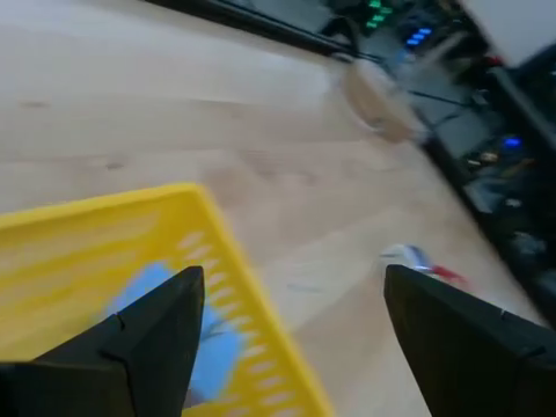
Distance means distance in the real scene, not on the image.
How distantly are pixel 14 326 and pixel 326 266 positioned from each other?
210 mm

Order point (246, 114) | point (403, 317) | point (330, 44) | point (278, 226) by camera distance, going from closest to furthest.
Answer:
1. point (403, 317)
2. point (278, 226)
3. point (246, 114)
4. point (330, 44)

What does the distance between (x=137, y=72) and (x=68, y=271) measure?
0.17 m

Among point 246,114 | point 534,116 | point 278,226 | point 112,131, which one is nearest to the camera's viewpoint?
point 112,131

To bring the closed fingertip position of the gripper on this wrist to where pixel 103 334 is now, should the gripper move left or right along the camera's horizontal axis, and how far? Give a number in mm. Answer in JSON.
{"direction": "left", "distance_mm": 36}

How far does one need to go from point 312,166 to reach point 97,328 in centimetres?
31.4

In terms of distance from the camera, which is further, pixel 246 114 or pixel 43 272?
pixel 246 114

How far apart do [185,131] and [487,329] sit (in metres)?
0.24

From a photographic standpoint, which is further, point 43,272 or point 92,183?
point 92,183

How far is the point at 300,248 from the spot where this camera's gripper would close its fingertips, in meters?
0.18

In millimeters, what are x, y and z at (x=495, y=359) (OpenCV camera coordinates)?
(37, 26, 65)

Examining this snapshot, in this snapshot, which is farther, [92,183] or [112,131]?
[112,131]

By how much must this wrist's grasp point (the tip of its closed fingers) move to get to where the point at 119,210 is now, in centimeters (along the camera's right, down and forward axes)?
(-6.6, -2.0, 3.3)

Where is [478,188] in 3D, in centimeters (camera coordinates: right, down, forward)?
(34.9, -3.5, 66.9)

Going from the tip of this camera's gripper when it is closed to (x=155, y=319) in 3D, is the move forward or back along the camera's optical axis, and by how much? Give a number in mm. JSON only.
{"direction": "back", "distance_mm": 38}

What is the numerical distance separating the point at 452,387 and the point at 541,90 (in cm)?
119.2

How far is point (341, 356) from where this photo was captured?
25.5 centimetres

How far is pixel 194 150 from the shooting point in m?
0.27

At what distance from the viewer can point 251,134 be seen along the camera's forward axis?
32.5 centimetres

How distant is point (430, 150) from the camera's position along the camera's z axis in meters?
0.67

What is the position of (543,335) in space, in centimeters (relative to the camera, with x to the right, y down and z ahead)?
(4.6, 2.2, 6.6)

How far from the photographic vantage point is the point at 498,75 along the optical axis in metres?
1.07

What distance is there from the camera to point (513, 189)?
66.5 cm

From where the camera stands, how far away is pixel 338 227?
0.34 meters

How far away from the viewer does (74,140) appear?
7.97 inches

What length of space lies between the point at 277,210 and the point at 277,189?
0.02m

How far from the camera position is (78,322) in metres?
0.15
